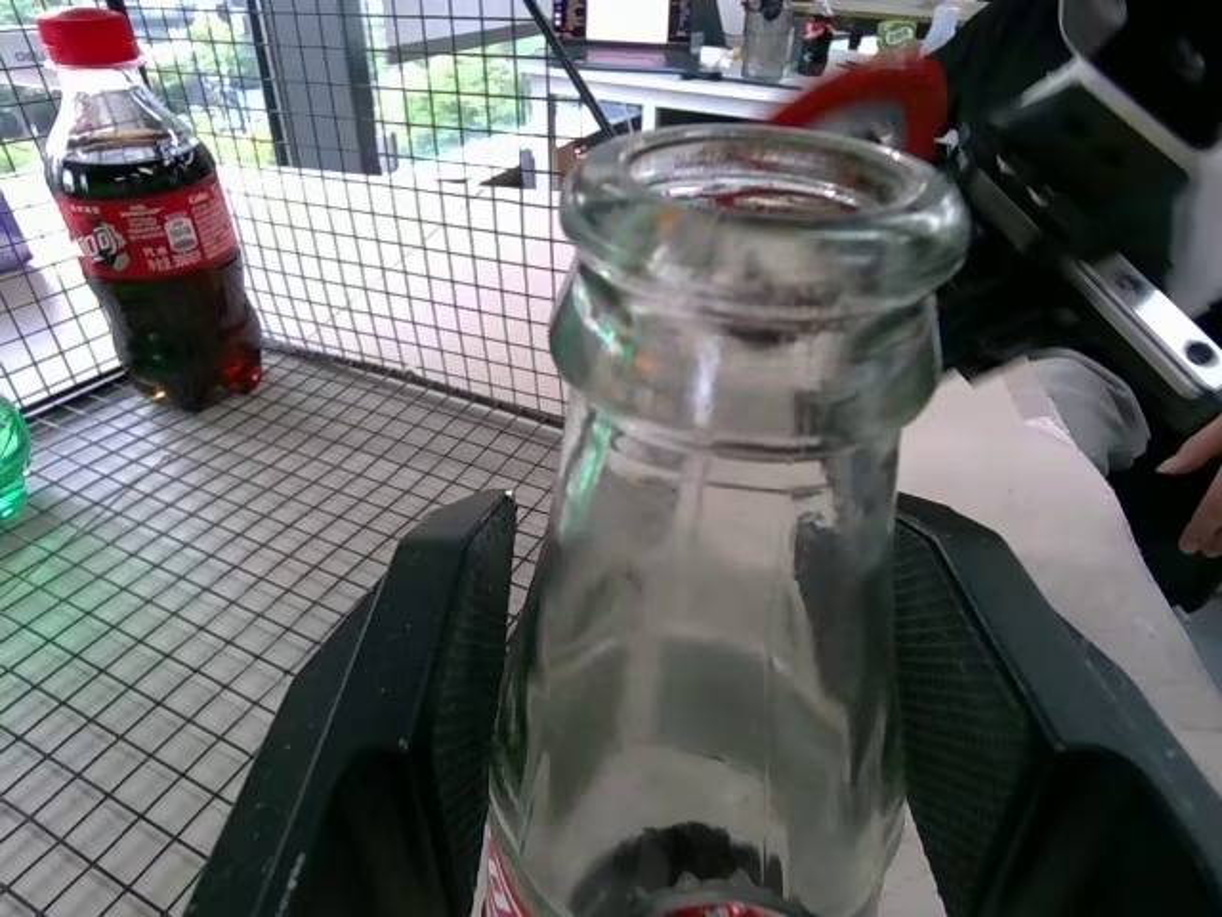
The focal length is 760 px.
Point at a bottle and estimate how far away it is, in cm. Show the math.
Location: (138, 191)
Edges: (72, 233), (214, 176)
Apparent size = √((214 - 72)² + (233 - 176)²) = 153 px
Physical size ≈ 5.9 cm
Depth = focal length × physical size / apparent size = 760 × 5.9 / 153 = 29.3 cm
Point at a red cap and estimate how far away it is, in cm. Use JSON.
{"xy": [83, 37], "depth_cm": 27.0}
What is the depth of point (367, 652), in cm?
6.6
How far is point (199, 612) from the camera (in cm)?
25.2
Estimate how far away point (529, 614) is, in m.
0.08
